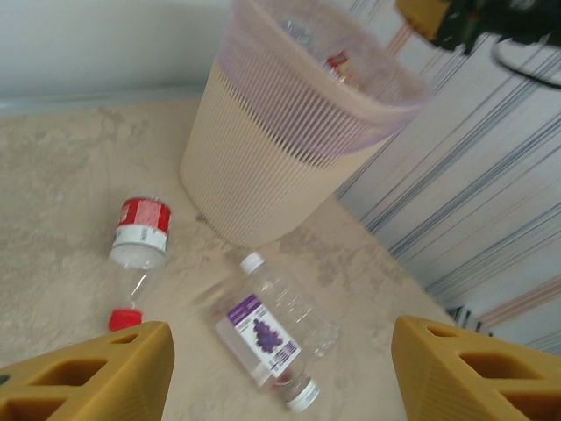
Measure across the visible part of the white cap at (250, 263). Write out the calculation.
Actual size ≈ 3.1 cm
Endpoints: (243, 271), (260, 255)
Size in pixels = √((260 - 243)² + (271 - 255)²) = 23 px
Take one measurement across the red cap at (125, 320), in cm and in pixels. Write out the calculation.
Actual size ≈ 3.1 cm
Endpoints: (110, 320), (141, 320)
Size in pixels = 141 - 110 = 31 px
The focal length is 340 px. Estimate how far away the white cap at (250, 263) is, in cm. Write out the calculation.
Depth = focal length · actual size / size in pixels = 340 · 3.1 / 23 = 45.8 cm
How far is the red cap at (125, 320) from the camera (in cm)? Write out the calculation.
Depth = focal length · actual size / size in pixels = 340 · 3.1 / 31 = 34.0 cm
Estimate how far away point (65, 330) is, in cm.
35.1
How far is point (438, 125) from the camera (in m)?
0.654
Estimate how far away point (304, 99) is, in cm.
34.4
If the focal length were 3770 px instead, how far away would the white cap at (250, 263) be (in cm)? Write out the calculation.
Depth = focal length · actual size / size in pixels = 3770 · 3.1 / 23 = 508.1 cm
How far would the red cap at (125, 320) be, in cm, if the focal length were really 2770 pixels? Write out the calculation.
Depth = focal length · actual size / size in pixels = 2770 · 3.1 / 31 = 277.0 cm
